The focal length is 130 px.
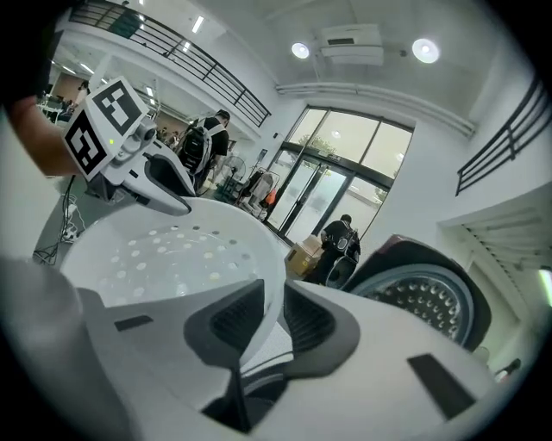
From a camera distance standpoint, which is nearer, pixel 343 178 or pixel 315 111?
pixel 343 178

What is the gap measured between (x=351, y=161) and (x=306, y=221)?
195.0 cm

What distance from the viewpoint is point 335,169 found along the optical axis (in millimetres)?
3142

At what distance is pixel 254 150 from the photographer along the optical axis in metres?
4.51

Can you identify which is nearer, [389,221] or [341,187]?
[389,221]

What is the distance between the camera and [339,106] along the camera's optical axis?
3.11 metres

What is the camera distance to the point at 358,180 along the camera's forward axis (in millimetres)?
2792

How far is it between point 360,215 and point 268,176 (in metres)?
2.71

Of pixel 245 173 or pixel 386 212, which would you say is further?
pixel 245 173

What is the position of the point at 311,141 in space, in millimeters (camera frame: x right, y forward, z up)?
(1092, 3602, 2357)

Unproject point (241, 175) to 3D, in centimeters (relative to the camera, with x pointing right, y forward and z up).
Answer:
(-123.8, 437.6, 151.1)

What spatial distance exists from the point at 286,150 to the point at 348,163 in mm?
2090

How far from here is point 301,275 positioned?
7.787 ft

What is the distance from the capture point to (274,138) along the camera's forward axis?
4002 mm

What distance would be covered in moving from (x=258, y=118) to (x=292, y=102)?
1.44 metres

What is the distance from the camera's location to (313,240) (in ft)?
8.87

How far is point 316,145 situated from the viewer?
11.561 ft
